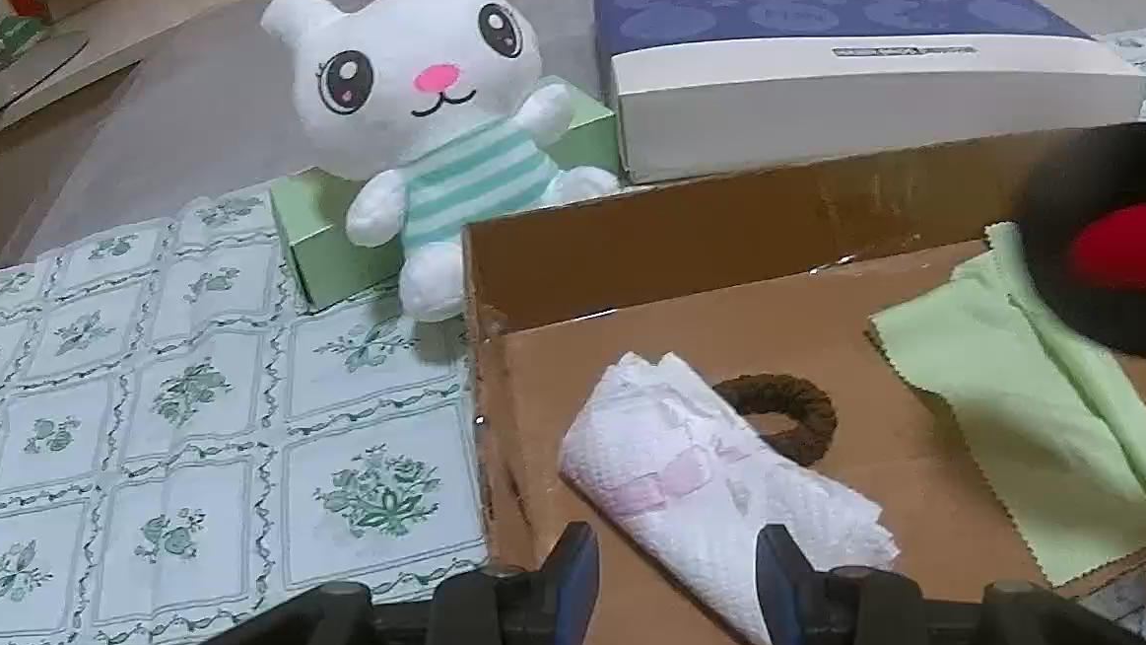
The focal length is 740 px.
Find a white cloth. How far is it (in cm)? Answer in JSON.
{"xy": [655, 450], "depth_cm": 24.8}
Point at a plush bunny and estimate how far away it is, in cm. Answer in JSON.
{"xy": [426, 80], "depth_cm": 29.0}
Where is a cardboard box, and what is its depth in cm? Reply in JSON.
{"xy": [836, 53], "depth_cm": 40.5}
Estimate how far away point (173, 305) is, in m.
0.355
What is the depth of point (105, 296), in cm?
36.3
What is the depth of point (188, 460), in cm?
27.9
